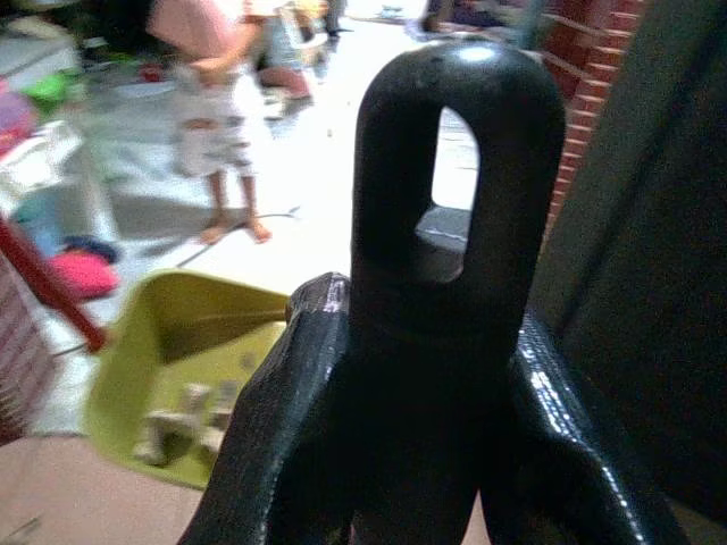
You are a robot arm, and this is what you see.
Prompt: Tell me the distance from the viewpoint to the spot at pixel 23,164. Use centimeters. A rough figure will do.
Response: About 94 centimeters.

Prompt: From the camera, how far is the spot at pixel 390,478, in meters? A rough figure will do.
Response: About 0.07 meters.

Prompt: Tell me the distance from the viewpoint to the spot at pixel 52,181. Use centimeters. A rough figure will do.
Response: About 102 centimeters.

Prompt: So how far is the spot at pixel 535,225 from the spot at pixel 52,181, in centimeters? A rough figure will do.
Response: About 120 centimeters.

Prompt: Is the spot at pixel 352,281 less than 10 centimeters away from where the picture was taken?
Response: Yes.

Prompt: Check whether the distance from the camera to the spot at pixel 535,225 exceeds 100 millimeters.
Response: No.

